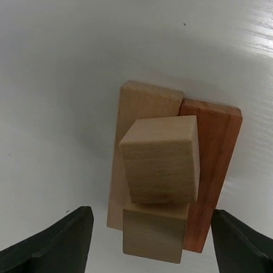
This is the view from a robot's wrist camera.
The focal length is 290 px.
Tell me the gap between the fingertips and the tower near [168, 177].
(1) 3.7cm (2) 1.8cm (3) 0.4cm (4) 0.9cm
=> (1) 3.7cm
